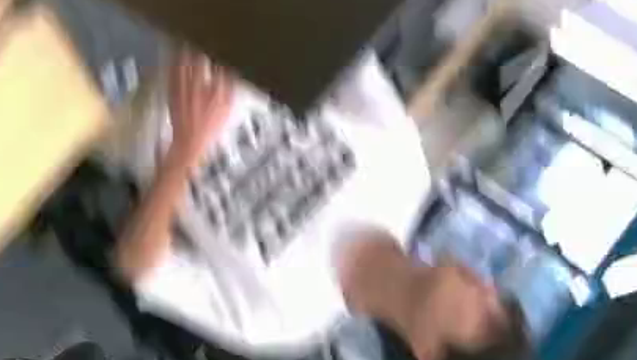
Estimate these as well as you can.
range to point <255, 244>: 103.8 centimeters
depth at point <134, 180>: 103.4 centimeters
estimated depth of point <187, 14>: 39.6 centimeters
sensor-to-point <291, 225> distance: 105.1 centimeters
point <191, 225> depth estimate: 101.2 centimeters
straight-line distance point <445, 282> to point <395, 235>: 11.9 centimeters
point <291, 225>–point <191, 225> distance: 15.4 centimeters
